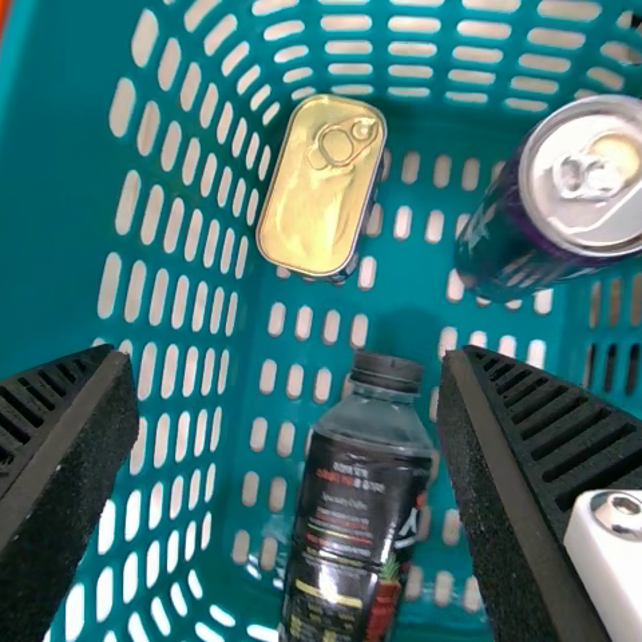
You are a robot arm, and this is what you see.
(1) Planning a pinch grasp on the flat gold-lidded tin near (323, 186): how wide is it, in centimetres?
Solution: 5.6 centimetres
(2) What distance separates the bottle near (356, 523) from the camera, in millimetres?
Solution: 255 millimetres
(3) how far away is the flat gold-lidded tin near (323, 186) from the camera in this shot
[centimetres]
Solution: 29.2 centimetres
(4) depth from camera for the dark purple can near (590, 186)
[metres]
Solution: 0.172 metres
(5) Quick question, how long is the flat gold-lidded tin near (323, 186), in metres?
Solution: 0.102 metres
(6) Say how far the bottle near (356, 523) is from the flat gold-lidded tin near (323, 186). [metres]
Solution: 0.178 metres
